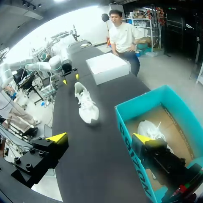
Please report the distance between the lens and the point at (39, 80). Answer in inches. That's 129.2 in.
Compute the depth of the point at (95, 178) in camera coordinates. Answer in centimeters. It's about 28.2 cm away.
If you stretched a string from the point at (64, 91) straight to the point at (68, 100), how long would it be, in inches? Around 5.8 in, point to point.
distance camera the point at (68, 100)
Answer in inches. Depth: 26.0 in.
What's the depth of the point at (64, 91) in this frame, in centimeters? The depth is 75.8 cm.
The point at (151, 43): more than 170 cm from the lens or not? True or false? true
